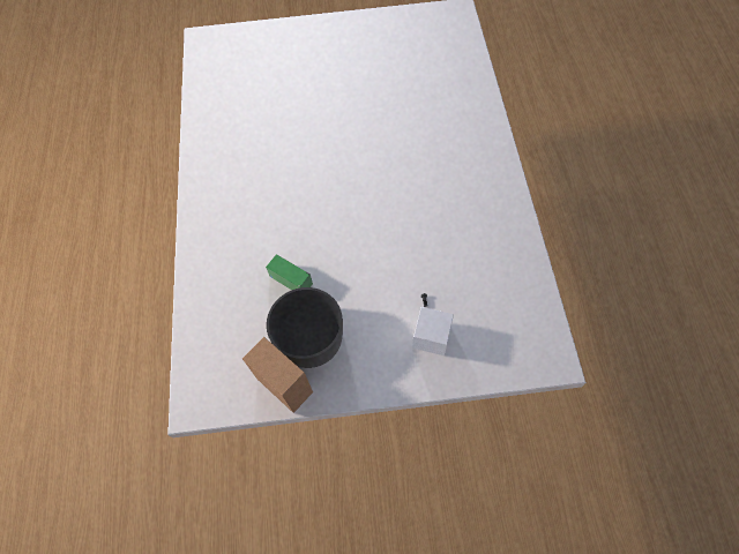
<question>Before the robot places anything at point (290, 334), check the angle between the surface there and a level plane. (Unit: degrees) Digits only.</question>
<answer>0</answer>
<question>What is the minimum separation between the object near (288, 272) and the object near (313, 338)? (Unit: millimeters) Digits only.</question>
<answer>18</answer>
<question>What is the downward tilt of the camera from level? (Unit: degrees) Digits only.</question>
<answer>64</answer>
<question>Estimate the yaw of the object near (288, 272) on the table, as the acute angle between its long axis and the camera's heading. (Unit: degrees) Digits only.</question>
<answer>53</answer>
